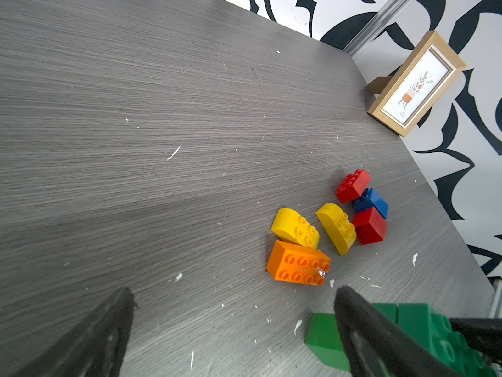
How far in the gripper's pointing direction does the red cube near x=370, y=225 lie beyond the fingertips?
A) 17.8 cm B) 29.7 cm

A

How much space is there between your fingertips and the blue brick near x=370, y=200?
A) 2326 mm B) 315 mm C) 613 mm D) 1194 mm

B

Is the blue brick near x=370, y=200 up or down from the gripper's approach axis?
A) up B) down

B

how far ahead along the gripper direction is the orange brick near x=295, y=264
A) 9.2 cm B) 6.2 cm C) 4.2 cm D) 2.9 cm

A

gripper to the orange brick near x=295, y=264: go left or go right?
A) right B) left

A

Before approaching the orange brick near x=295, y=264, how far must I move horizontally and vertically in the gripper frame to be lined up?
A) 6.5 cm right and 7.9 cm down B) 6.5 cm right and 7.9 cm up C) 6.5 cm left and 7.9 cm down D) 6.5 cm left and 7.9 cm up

A

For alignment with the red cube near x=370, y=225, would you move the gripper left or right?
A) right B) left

A

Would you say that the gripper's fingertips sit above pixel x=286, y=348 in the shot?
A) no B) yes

B

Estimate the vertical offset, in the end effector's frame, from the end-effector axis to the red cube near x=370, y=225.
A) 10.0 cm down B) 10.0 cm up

A

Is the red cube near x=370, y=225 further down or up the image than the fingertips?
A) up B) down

A

